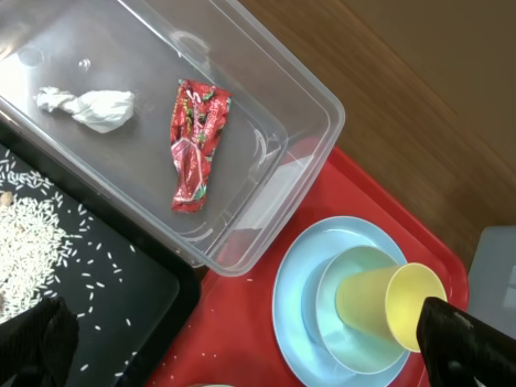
How far should the end effector advance along its axis to be level with the red wrapper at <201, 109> in centimetres?
=> 28.6 centimetres
How do I get my jaws over to the red tray at <223, 353>? Need all three directions. I need it in centimetres.
=> left: 2.3 centimetres, down: 21.1 centimetres, forward: 16.0 centimetres
Is the gripper pointing at the red wrapper tightly enough, meaning within 2.4 centimetres?
=> no
Relative to my fingertips, how far to the side is the black tray at <154, 297> in centimetres?
=> left: 8.3 centimetres
